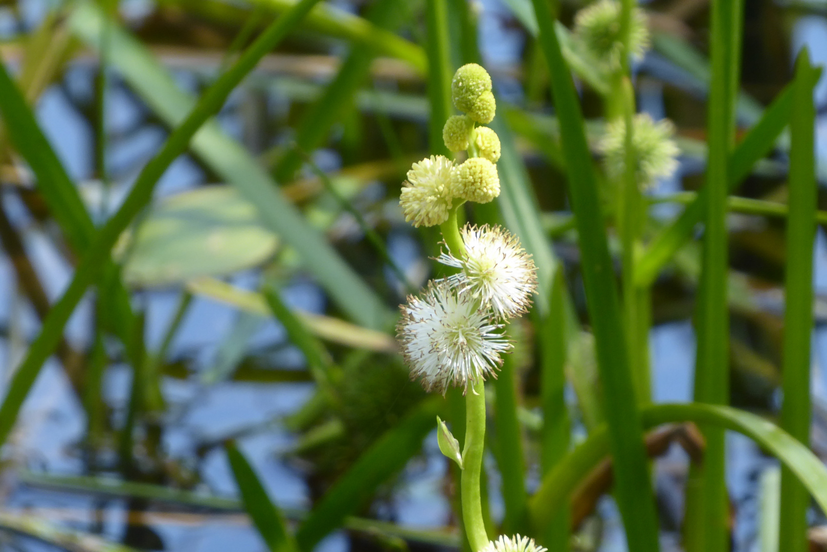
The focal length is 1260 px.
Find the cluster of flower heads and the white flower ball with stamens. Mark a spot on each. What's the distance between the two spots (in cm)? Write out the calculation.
Cluster of flower heads: at (481, 262), depth ≈ 20.7 cm
White flower ball with stamens: at (449, 339), depth ≈ 20.8 cm
Gap in the image plane ≈ 1.4 cm
Depth gap = 20.8 - 20.7 = 0.1 cm
Distance = sqrt(gap in the image plane^2 + depth gap^2) = sqrt(1.4^2 + 0.1^2) = 1.4 cm
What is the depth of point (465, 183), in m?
0.200
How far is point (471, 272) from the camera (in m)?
0.207
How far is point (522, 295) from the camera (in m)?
0.212
